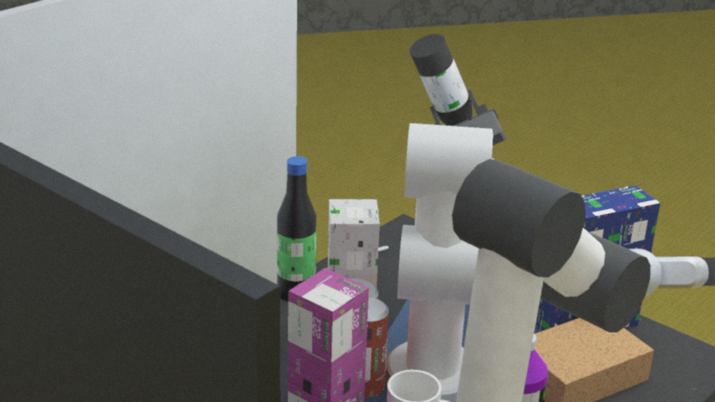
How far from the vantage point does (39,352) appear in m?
0.836

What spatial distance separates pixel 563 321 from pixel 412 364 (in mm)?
258

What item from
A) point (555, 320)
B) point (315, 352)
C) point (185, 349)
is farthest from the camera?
point (555, 320)

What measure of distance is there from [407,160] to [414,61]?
41.6 cm

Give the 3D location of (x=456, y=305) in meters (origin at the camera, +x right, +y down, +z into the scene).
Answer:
(0.129, 0.136, 1.426)

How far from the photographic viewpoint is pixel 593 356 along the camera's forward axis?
1.503 m

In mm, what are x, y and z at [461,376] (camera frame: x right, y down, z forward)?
(104, 175, 1088)

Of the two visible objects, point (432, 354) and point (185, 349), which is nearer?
point (185, 349)

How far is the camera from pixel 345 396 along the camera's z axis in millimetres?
1406

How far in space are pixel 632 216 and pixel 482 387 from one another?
1.911 feet

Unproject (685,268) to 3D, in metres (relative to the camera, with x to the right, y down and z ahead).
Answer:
(0.365, 0.075, 1.215)

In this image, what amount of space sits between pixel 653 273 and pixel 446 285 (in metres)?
0.284

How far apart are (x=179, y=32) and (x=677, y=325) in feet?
5.457

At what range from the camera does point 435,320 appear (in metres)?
1.429

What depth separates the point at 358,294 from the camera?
1.351 metres

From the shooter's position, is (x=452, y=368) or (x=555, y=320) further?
(x=555, y=320)

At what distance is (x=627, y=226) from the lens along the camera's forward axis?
1559 millimetres

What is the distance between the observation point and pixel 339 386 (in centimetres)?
138.5

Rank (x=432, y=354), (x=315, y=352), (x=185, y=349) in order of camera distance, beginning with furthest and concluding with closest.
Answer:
(x=432, y=354)
(x=315, y=352)
(x=185, y=349)

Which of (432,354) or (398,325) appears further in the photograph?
(398,325)

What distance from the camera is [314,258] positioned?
1.680 meters

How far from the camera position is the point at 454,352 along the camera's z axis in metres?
1.465

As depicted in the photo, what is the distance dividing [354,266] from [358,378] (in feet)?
0.596
